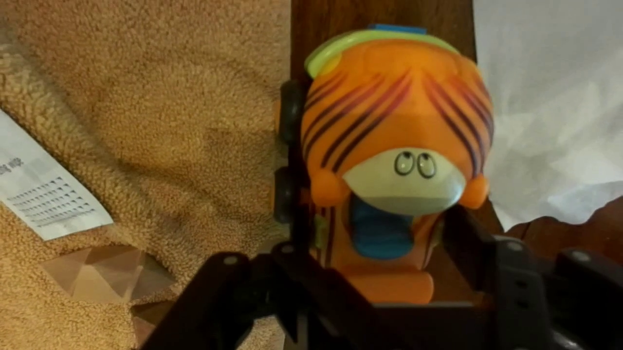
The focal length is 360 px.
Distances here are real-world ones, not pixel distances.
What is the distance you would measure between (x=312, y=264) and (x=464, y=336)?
46mm

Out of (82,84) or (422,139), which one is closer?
(422,139)

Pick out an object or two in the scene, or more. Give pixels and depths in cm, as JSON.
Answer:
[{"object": "orange striped toy", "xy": [399, 116], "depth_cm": 12.2}, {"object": "towel", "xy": [209, 87], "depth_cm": 16.5}]

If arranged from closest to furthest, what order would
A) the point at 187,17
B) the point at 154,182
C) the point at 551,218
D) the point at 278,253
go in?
the point at 278,253, the point at 187,17, the point at 154,182, the point at 551,218

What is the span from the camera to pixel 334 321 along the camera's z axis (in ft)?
0.270

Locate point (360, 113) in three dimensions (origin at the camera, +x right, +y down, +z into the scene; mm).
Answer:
(16, -22, 122)

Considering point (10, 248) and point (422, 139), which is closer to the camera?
point (422, 139)

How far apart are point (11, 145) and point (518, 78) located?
0.229m

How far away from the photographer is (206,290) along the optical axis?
0.327 feet

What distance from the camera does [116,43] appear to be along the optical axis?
153mm

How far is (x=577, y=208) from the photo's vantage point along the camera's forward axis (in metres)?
0.200

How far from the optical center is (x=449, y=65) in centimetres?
12.7

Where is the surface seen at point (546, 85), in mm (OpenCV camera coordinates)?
(115, -46, 178)

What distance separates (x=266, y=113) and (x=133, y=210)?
0.079m

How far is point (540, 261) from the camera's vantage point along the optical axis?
12.2 centimetres

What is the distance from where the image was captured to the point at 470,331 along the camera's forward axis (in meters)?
0.087

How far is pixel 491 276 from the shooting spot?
10.4 cm

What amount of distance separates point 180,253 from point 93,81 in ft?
0.306
